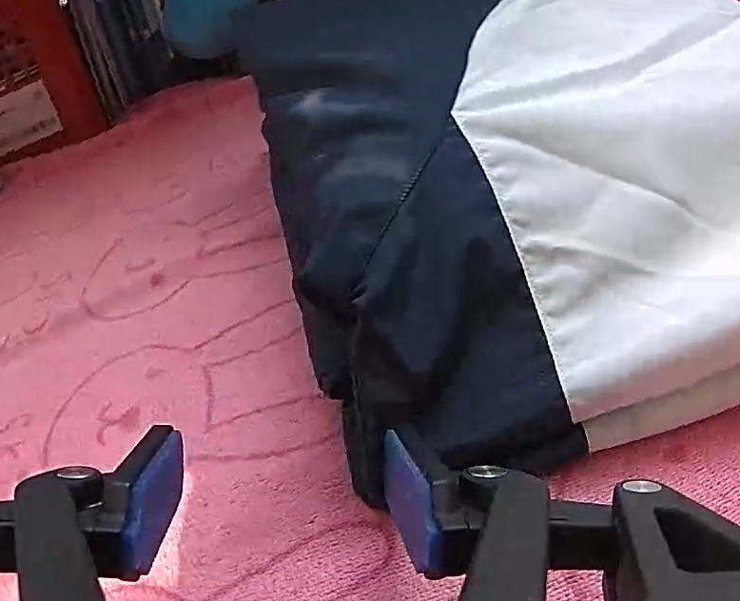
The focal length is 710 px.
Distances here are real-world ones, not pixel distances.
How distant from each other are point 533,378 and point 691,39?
0.514 feet

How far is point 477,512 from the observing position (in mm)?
103

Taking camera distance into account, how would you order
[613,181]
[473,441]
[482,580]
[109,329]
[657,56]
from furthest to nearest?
1. [109,329]
2. [657,56]
3. [613,181]
4. [473,441]
5. [482,580]

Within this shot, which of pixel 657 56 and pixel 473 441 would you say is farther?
pixel 657 56

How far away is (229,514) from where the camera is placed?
6.94 inches

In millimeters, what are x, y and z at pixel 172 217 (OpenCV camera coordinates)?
(-94, -40, 330)

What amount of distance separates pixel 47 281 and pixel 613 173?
0.819ft

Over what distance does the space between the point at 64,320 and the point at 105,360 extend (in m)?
0.041

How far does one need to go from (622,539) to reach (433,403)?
83 millimetres

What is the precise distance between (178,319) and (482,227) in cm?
12.8

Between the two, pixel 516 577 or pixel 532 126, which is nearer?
pixel 516 577

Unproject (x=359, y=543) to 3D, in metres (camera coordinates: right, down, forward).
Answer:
(-0.002, 0.057, 0.162)

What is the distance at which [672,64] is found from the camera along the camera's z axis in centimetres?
22.2

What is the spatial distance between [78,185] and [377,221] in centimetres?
28.5

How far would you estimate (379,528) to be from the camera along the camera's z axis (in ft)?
0.539

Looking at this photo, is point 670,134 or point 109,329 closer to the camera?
point 670,134

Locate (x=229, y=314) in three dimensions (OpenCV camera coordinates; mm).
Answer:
(-50, 5, 252)

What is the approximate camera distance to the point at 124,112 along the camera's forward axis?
48.9 cm

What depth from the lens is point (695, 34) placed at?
23.6cm

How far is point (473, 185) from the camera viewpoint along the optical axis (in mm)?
190

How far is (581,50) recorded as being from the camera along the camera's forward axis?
23.9 centimetres

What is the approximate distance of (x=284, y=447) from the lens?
19.3cm

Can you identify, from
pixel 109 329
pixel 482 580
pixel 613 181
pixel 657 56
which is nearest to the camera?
pixel 482 580
